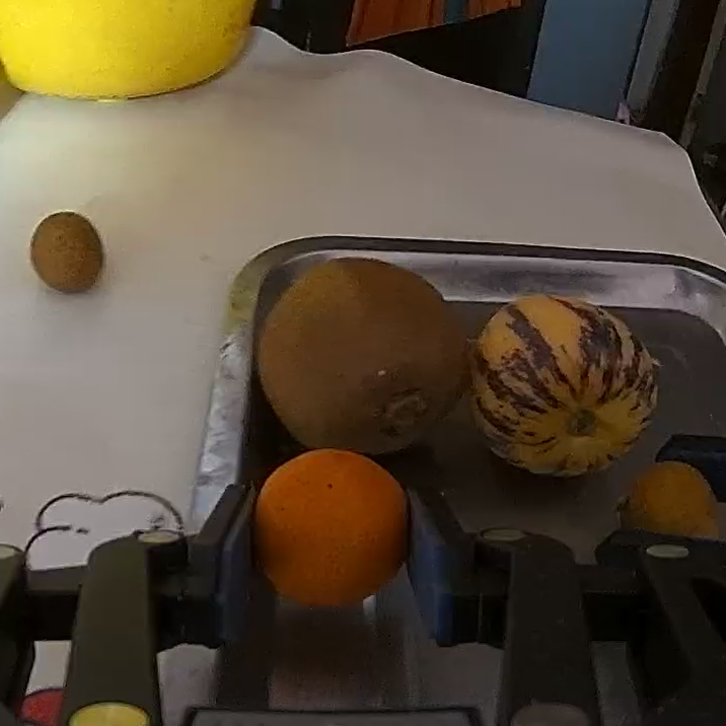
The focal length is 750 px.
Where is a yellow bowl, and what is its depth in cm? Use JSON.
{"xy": [139, 15], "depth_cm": 34.6}
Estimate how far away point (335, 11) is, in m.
0.780
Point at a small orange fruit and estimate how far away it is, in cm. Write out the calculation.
Location: (331, 514)
Edge pixels: (330, 449), (330, 605)
Span in pixels = 605 − 449 = 156 px
Physical span ≈ 3.1 cm
Depth = focal length × physical span ÷ span in pixels = 750 × 3.1 ÷ 156 = 14.9 cm
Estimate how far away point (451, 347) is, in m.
0.195
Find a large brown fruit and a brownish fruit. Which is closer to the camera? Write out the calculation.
Large brown fruit: at (359, 354), depth ≈ 18.7 cm
Brownish fruit: at (66, 248), depth ≈ 25.0 cm
Compare the depths: 18.7 < 25.0
Closer to the camera: large brown fruit
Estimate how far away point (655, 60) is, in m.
2.127
